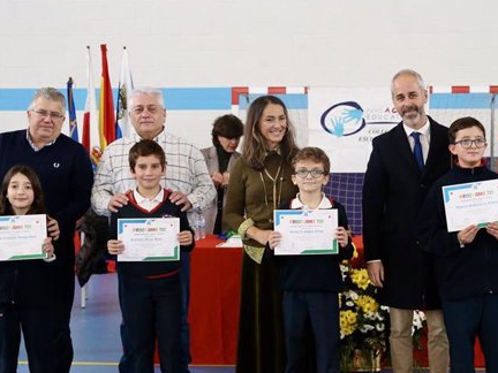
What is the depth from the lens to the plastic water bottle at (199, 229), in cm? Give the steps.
Opposite edges: (198, 215), (199, 240)
Physical span across the view ≈ 20.4 cm
Span in pixels = sqrt((199 - 198)^2 + (240 - 215)^2) = 25 px
Focal length ≈ 730 px
Depth = focal length * physical span / span in pixels = 730 * 20.4 / 25 = 595.7 cm
